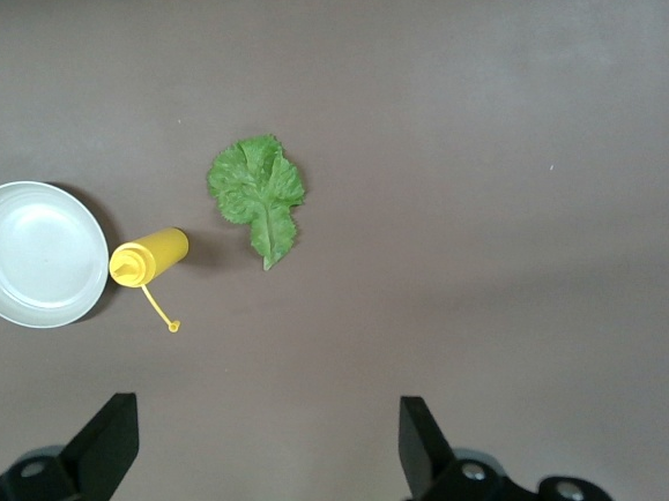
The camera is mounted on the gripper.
Would sliding the green lettuce leaf leftward in the image start closing the horizontal gap to the yellow squeeze bottle at (139, 260)?
yes

A tool is carried from the yellow squeeze bottle at (139, 260) straight over to the green lettuce leaf. Does it head right or left in the picture?
right

Does a band rising from the image's bottom edge touch the green lettuce leaf before it touches the yellow squeeze bottle at (139, 260)?
no

